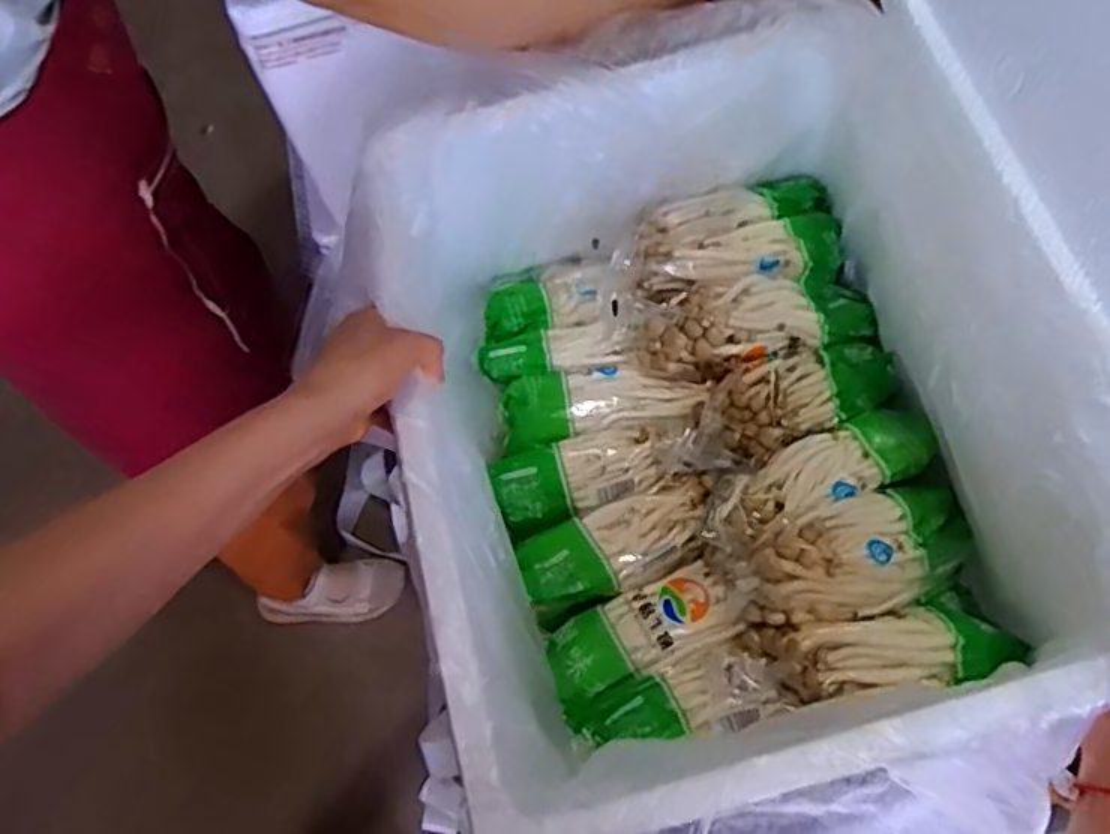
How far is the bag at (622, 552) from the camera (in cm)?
64.7
